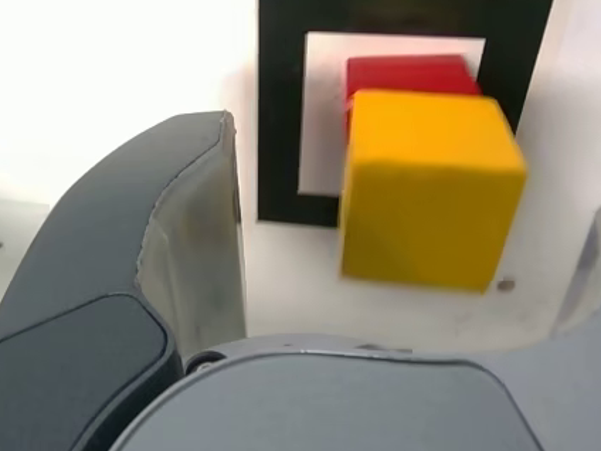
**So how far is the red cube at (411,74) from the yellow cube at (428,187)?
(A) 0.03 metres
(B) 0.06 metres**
(B) 0.06 metres

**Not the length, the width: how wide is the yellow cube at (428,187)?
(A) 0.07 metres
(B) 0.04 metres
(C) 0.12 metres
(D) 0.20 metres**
(B) 0.04 metres

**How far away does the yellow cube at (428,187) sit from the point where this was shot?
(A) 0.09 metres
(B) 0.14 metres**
(B) 0.14 metres

